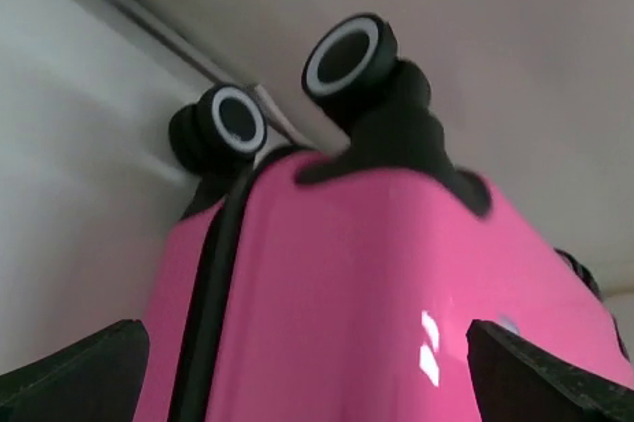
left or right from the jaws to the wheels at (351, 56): Right
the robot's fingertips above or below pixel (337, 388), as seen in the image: Above
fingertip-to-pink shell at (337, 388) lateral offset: Right: 1 cm
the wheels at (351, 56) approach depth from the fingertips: 17 cm
